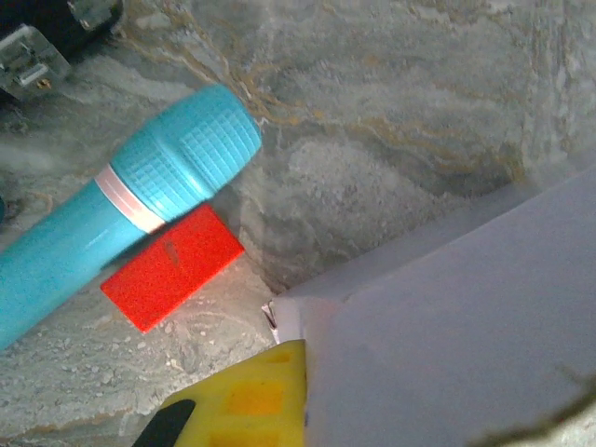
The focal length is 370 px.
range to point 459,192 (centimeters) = 23.9
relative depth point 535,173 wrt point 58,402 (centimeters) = 7.3
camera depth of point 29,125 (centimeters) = 17.6
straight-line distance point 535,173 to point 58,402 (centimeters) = 32.2
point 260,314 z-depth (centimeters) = 20.7
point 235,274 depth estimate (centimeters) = 20.3
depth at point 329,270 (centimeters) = 21.7
